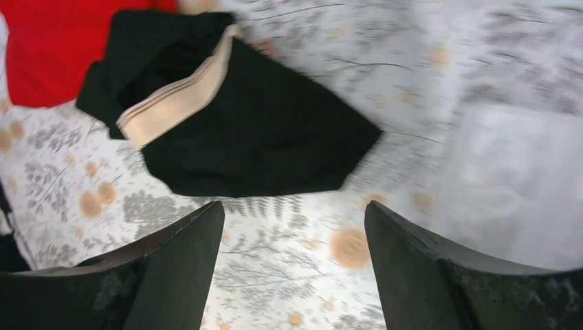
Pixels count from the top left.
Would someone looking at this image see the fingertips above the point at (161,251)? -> Yes.
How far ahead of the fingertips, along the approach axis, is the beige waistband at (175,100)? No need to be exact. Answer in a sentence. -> The remaining forward travel before the fingers are even with the beige waistband at (175,100) is 14 cm.
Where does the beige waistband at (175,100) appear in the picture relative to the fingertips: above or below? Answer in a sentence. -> In the picture, the beige waistband at (175,100) is above the fingertips.
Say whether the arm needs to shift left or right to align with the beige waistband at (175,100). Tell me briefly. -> The beige waistband at (175,100) lies to the gripper's left.
